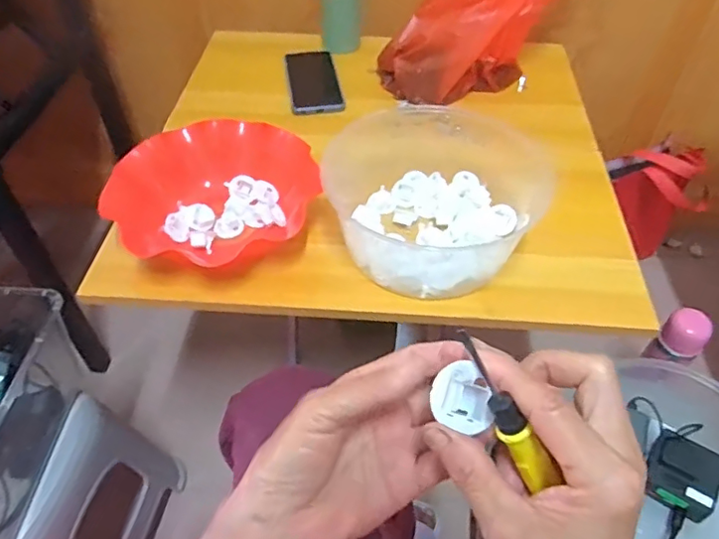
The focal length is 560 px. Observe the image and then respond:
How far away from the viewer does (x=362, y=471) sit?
0.276m

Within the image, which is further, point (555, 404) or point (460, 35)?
point (460, 35)

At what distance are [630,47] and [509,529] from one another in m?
1.033

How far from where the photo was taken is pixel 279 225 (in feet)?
2.075

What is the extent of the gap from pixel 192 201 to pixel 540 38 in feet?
2.370

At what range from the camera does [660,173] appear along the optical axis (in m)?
1.034

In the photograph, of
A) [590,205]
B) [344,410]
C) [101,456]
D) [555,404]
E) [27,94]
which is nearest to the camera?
[555,404]

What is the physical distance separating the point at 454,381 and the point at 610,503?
0.078 m

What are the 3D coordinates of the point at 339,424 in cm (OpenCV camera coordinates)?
(-0.9, 7.1, 25.4)

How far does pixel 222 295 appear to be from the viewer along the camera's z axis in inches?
23.21

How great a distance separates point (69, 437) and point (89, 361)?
16.50 inches

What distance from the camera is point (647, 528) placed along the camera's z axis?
0.624 meters

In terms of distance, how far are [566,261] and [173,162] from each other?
462mm

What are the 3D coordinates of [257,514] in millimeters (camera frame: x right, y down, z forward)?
(-46, 112, 253)

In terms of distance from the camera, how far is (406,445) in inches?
11.22

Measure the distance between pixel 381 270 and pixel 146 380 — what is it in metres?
0.690

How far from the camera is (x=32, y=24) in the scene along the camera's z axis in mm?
956

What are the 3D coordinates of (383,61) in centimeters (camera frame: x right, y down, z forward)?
(3.7, -31.2, 83.8)

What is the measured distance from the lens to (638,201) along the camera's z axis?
3.619ft

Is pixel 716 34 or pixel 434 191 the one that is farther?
pixel 716 34

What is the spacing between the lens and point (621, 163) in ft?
3.549

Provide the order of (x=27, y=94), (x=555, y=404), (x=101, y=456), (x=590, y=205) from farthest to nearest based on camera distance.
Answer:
(x=27, y=94) → (x=101, y=456) → (x=590, y=205) → (x=555, y=404)

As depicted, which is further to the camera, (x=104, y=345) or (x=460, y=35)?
(x=104, y=345)
